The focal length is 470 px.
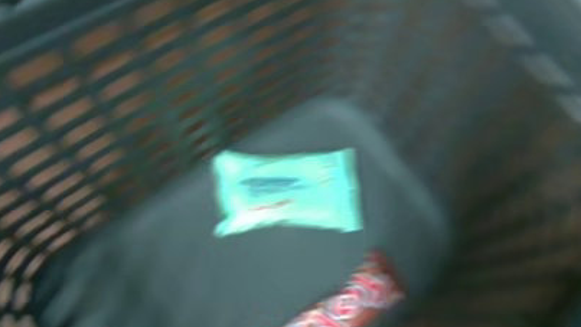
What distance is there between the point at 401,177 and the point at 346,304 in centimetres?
14.2

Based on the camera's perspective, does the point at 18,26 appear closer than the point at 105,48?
Yes

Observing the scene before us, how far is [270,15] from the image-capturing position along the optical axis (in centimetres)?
36.4

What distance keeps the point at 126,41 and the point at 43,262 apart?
22.8 cm

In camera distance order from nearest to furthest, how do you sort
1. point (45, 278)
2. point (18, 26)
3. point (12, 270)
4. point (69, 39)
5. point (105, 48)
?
point (18, 26) < point (69, 39) < point (105, 48) < point (12, 270) < point (45, 278)

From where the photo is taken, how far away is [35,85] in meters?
0.280

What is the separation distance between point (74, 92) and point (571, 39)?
0.993 ft

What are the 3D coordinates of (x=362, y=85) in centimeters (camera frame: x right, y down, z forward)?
(7.3, -7.8, 46.9)

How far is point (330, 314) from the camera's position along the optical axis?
0.416m

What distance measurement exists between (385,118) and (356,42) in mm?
84

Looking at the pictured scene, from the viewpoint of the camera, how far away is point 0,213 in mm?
340

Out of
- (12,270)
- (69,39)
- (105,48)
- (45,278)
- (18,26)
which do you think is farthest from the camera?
(45,278)

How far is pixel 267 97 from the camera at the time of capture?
45.3 cm

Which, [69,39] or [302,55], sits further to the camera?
[302,55]

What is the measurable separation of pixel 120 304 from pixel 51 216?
0.333ft

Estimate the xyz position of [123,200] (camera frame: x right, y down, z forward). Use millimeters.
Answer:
(-145, 34, 429)

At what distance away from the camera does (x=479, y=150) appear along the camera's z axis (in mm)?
373

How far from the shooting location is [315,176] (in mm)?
466

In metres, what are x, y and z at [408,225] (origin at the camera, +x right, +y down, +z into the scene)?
(0.119, 0.062, 0.458)

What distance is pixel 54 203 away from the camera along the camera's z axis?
37.1 cm

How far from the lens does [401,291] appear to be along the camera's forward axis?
428 millimetres

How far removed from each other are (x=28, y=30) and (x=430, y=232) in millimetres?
362

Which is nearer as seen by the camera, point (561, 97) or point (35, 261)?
point (561, 97)
